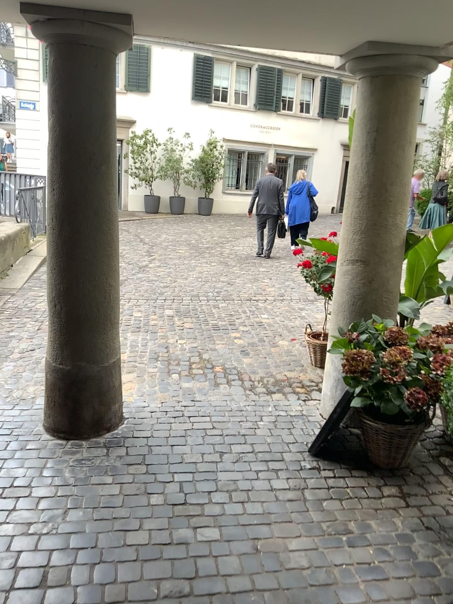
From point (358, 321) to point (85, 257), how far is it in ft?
5.28

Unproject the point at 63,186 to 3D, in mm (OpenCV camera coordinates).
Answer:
(-837, -563, 2592)

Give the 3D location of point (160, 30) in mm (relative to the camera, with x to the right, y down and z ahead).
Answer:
(-331, -1345, 2547)

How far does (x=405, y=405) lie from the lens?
2.46 metres

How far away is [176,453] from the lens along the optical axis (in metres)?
2.69

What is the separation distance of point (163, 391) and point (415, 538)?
1.88 m

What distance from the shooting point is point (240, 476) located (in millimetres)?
2508

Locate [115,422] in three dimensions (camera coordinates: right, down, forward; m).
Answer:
(-0.63, 0.73, 2.89)

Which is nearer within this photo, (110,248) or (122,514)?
(122,514)

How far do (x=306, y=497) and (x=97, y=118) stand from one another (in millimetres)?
2103

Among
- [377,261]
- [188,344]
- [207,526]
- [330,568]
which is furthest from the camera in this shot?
[188,344]

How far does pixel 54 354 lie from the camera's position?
2779mm

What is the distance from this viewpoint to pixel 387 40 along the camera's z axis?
2.48 m

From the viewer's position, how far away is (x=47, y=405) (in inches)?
112

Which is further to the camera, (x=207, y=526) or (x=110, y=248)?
(x=110, y=248)

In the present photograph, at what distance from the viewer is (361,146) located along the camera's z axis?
2875 mm

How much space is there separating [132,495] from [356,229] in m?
1.90

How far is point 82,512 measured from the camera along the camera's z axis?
7.15 feet

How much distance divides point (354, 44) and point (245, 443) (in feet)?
7.30

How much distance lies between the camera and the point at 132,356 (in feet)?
13.6

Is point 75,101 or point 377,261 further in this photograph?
point 377,261

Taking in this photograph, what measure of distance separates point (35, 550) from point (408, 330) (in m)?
2.11

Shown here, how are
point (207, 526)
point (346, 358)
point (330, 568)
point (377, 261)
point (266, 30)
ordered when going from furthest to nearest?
point (377, 261) > point (346, 358) > point (266, 30) > point (207, 526) > point (330, 568)
